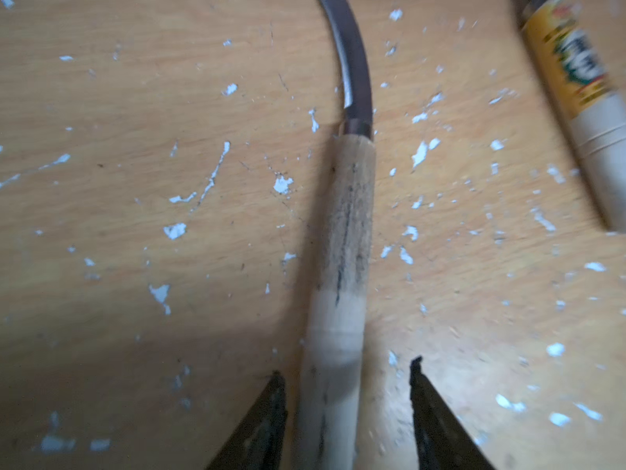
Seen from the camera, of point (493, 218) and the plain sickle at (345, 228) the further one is point (493, 218).
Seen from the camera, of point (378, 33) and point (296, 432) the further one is point (378, 33).
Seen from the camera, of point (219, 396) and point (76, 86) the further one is point (76, 86).
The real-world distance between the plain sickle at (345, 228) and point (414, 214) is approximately 43 mm.
